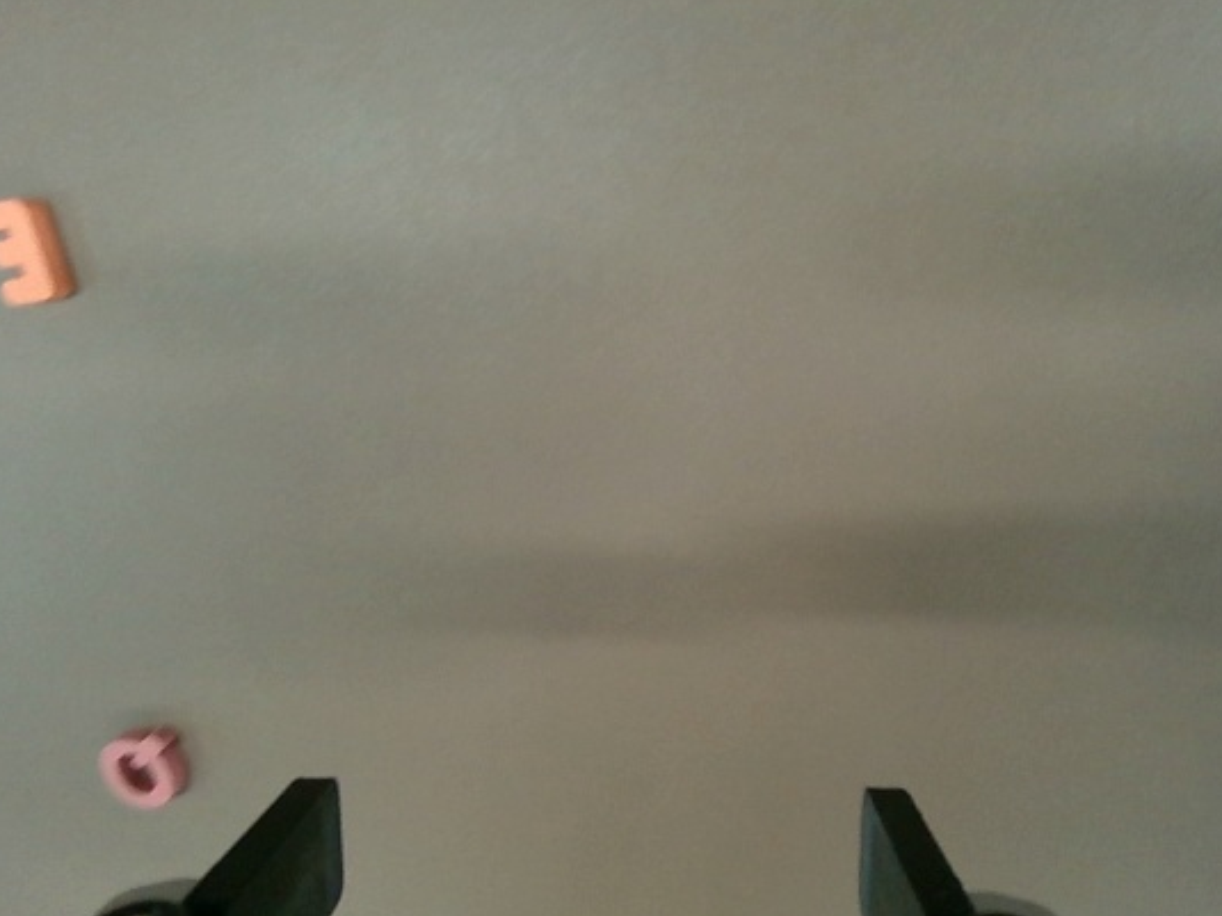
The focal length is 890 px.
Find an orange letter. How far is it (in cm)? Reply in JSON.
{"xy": [28, 245], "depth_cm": 28.1}
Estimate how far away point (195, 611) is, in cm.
32.2
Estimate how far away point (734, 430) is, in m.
0.257
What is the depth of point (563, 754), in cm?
30.8
